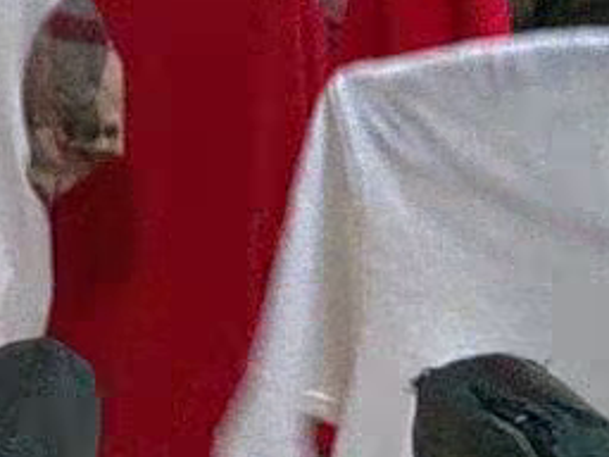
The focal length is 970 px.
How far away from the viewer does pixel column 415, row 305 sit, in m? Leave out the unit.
0.407

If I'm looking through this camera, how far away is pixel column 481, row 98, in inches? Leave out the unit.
13.4

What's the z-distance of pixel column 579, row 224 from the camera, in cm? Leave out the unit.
33.8

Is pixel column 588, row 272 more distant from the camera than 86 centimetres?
Nope.

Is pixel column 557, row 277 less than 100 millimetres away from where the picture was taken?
Nope.

